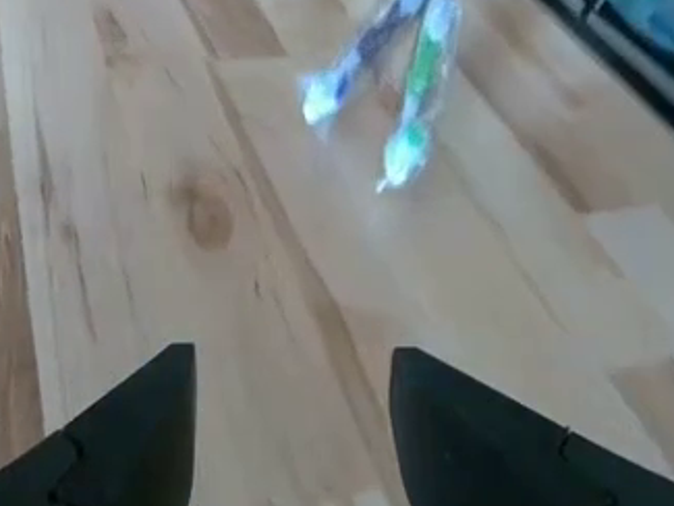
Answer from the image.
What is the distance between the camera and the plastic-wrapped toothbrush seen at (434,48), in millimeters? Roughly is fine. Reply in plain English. Depth: 335 mm.
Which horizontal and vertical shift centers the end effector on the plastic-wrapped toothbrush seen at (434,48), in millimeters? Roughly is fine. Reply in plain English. Correction is 85 mm right and 45 mm up.
